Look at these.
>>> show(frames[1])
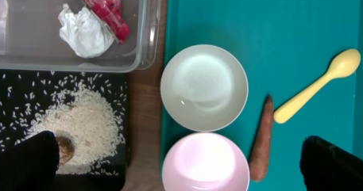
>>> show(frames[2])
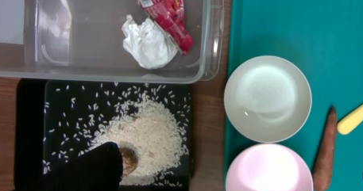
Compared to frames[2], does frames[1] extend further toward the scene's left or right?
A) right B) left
A
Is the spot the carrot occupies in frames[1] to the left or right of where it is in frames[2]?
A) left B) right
A
